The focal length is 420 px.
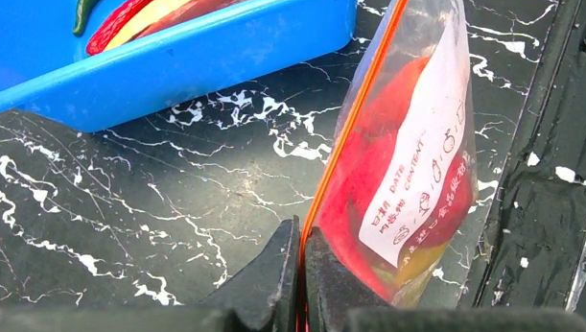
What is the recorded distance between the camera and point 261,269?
9.9 cm

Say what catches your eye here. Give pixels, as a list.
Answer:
- zipper (365, 87)

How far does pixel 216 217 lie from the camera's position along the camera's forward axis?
0.413 m

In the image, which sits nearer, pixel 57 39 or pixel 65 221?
pixel 65 221

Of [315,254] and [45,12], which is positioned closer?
[315,254]

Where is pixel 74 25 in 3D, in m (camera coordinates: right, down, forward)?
(-0.280, -0.180, 0.543)

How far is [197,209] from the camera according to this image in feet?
1.380

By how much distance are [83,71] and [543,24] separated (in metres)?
0.434

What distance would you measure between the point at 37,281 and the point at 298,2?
380 millimetres

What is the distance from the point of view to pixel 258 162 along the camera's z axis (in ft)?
1.394

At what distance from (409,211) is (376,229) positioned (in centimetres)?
2.3

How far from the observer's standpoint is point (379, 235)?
175 millimetres

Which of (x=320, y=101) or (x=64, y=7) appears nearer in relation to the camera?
(x=320, y=101)

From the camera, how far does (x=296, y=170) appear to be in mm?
412

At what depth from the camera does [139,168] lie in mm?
454

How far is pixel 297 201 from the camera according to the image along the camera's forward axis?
1.316ft

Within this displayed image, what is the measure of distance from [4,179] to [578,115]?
24.18 inches

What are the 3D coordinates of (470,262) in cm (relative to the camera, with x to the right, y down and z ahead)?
(15.3, 8.3, 34.8)
